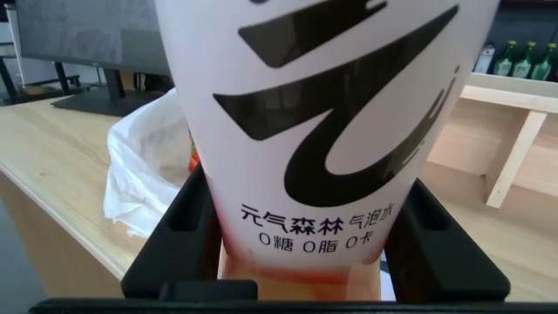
Tell me whether the surface at (x=418, y=230) is closer to the camera than the surface at (x=57, y=21). (yes/no) -> yes
Which has more distance from the camera: the surface at (x=391, y=99) or the surface at (x=501, y=187)? Answer in a sentence. -> Measured from the camera, the farther of the surface at (x=501, y=187) and the surface at (x=391, y=99) is the surface at (x=501, y=187).
Need the farther of the surface at (x=302, y=188) and the surface at (x=102, y=23) from the camera. Answer in a sentence. -> Seen from the camera, of the surface at (x=302, y=188) and the surface at (x=102, y=23) the further one is the surface at (x=102, y=23).
How far is the surface at (x=534, y=114) from where the picture was taken? Answer in a sentence. -> From the viewpoint of this photo, the surface at (x=534, y=114) is 37.7 cm away.
How far from the surface at (x=418, y=230) is the surface at (x=302, y=188)? Reply in plain English. -> Straight-line distance, the surface at (x=302, y=188) to the surface at (x=418, y=230): 3.7 cm.
